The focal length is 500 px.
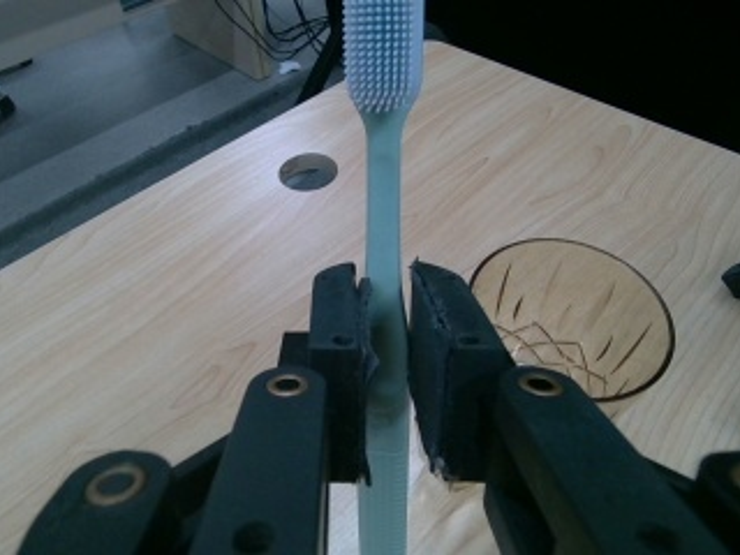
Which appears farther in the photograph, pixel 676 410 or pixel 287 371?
pixel 676 410

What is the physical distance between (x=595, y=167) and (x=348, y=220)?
0.204m

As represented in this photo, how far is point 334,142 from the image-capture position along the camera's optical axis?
445mm

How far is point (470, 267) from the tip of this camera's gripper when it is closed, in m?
0.245

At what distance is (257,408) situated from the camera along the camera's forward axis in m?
0.066

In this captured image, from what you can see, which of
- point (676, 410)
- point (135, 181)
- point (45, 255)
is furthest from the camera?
point (135, 181)

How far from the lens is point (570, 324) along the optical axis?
0.260 metres

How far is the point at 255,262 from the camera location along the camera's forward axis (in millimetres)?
354

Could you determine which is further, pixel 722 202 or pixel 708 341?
pixel 722 202

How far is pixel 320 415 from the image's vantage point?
6.6 cm

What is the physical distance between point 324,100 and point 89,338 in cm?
30.8

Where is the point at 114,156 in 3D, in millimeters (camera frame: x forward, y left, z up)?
(1404, 744, 353)

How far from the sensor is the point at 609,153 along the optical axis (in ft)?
1.390

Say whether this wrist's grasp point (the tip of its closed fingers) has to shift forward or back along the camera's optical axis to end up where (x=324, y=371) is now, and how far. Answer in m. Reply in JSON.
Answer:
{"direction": "back", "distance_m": 0.036}

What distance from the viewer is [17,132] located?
1488mm

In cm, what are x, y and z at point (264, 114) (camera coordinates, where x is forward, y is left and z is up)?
(159.2, 34.1, 52.4)

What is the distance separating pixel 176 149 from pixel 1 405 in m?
1.323

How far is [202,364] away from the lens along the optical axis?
0.991ft

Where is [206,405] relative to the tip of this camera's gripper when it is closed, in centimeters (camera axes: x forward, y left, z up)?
(17.1, 9.6, -6.7)

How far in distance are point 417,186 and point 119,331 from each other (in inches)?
9.66

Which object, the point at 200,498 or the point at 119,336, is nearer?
the point at 200,498

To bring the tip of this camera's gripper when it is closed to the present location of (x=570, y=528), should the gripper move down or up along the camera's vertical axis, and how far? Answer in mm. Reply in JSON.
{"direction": "down", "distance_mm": 19}

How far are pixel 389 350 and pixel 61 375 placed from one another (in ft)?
0.934

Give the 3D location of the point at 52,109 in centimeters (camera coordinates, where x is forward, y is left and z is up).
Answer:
(156.6, 104.5, 55.1)

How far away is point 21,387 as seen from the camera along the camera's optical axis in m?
0.293

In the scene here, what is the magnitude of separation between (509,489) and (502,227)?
314 millimetres

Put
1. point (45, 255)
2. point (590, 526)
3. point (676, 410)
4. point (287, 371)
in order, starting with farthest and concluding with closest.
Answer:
point (45, 255) → point (676, 410) → point (287, 371) → point (590, 526)
